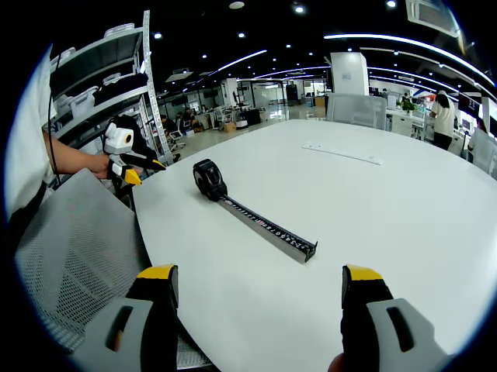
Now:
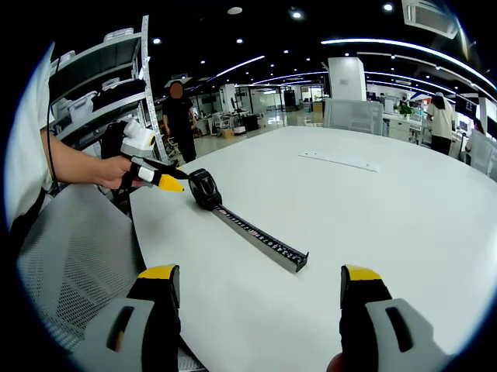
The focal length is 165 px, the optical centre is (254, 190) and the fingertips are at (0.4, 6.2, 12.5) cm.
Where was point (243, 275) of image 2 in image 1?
[250, 266]
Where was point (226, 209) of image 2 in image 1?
[231, 200]
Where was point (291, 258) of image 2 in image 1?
[300, 248]
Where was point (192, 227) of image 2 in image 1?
[197, 218]
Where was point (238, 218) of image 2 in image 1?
[244, 209]
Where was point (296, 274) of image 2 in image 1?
[304, 264]
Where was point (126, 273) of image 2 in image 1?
[129, 266]
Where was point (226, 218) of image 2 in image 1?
[232, 208]
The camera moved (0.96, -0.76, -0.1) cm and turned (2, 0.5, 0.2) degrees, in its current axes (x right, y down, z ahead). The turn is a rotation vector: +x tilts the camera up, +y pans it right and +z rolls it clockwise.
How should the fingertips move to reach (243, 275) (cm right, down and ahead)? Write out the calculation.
Same point in image 1: (250, 266)
Lens distortion: small
Corrected for the turn = (250, 266) rotated by (-2, -0.5, -0.2) degrees = (249, 273)
Disparity in x = 249 − 243 = 6 px, too small to triangulate
Depth by eye ≈ 21.2 cm
Right of the camera ≈ -1.6 cm
Down from the camera ≈ 12.1 cm
From the fingertips = (right, down, depth) − fingertips = (-1.6, 12.1, 21.2) − (0.4, 6.2, 12.5) = (-2.0, 5.9, 8.7) cm
If I closed now, would that point be between the fingertips? no
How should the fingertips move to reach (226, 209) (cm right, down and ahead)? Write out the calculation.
Same point in image 1: (231, 200)
Lens distortion: small
Corrected for the turn = (231, 200) rotated by (-2, -0.5, -0.2) degrees = (230, 206)
Disparity in x = 230 − 226 = 4 px, too small to triangulate
Depth by eye ≈ 34.0 cm
Right of the camera ≈ -6.0 cm
Down from the camera ≈ 4.0 cm
From the fingertips = (right, down, depth) − fingertips = (-6.0, 4.0, 34.0) − (0.4, 6.2, 12.5) = (-6.4, -2.2, 21.5) cm
If I closed now, would that point be between the fingertips? no
